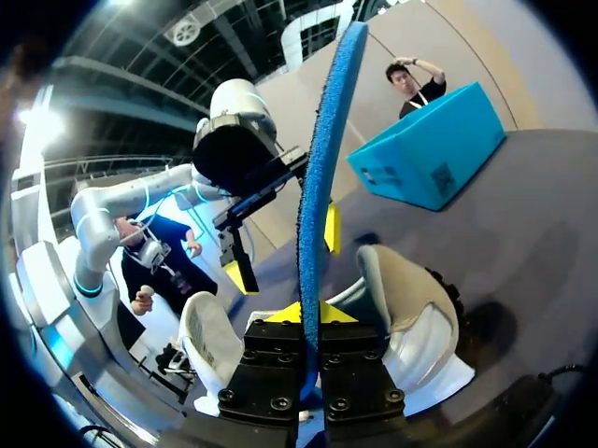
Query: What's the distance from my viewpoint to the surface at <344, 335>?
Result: 75 mm
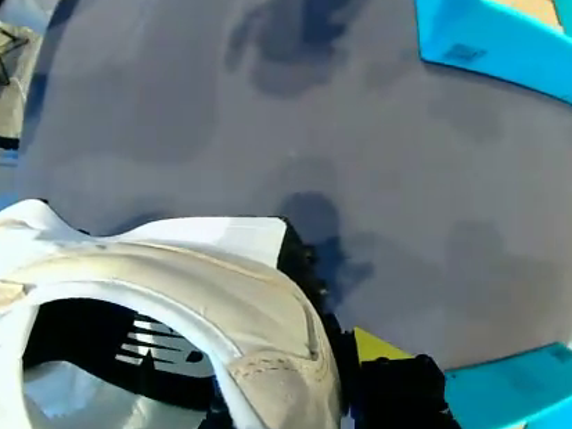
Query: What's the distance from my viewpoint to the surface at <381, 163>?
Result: 301 mm
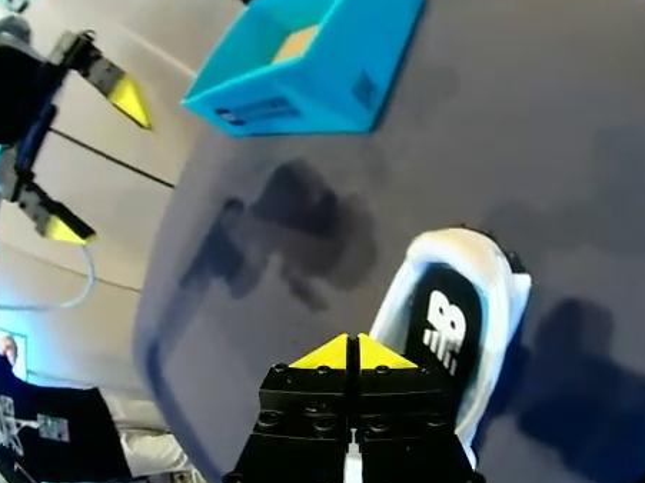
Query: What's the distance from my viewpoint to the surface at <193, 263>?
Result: 554 mm
